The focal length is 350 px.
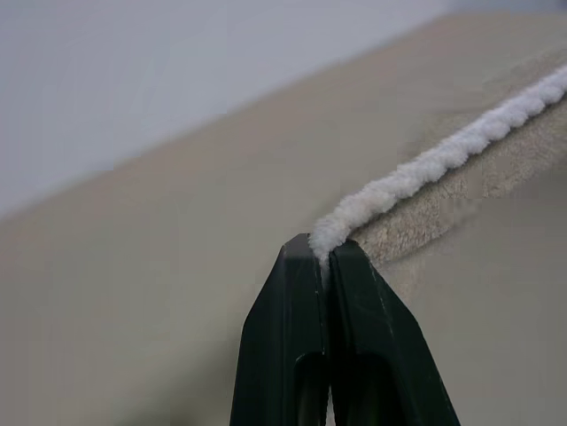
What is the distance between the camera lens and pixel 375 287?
7.1 cm

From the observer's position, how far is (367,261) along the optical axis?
0.08m

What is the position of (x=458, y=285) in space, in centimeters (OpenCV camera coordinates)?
(11.2, 4.5, 22.2)

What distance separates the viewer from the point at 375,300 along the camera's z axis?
0.07 meters

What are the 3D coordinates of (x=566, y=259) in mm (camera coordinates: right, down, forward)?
(186, 30, 226)

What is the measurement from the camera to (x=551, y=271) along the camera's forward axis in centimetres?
22.3

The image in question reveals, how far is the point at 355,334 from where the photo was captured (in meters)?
0.06

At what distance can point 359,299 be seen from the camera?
0.222 feet

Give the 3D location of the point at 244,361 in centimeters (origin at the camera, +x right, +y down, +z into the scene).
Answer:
(-0.7, 2.5, 5.9)

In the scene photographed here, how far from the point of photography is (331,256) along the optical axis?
0.08 m

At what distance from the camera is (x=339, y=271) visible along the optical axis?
75mm

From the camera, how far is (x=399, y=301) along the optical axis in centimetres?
7.1
